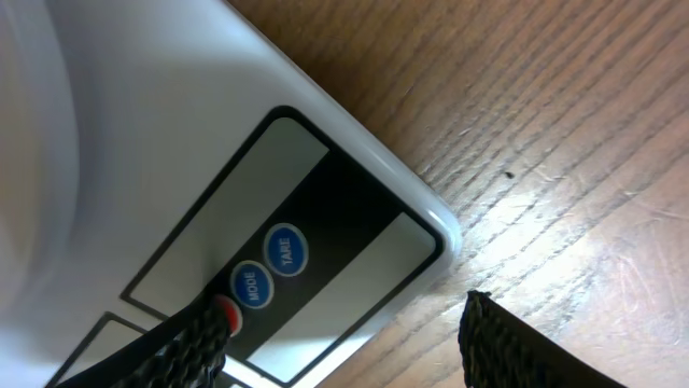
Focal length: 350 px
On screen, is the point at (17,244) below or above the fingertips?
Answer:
above
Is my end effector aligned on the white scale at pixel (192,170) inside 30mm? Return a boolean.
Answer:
false
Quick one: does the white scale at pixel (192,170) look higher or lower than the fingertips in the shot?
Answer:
higher
